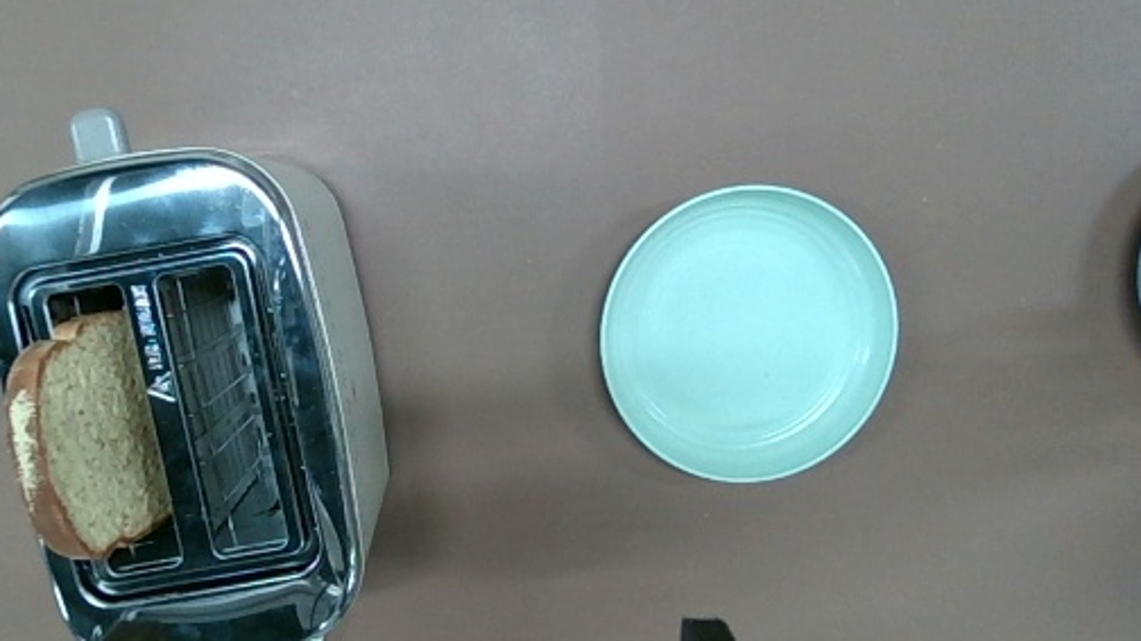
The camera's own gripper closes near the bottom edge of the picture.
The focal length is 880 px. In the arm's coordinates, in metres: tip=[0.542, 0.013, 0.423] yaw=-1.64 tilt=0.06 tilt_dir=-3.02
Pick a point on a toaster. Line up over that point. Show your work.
Toaster: pixel (225, 257)
Spot straight below the gripper: (457, 303)
Gap right in the image ≈ -0.103 m
Gap up in the image ≈ 0.050 m
Image right, in the arm's axes = (cos(yaw), sin(yaw)) = (cos(-1.64), sin(-1.64)) = (-0.069, -0.998)
Image up, in the arm's axes = (-sin(yaw), cos(yaw)) = (0.998, -0.069)
Move = gap right × image right + gap up × image up = -0.103 × (-0.069, -0.998) + 0.050 × (0.998, -0.069) = (0.057, 0.099) m
Goal = tip + move = (0.542, 0.013) + (0.057, 0.099) = (0.599, 0.112) m
Length of the move = √(0.057² + 0.099²) = 0.114 m
Lined up before moving (within 0.02 m)? 0.114 ≥ 0.02, so no
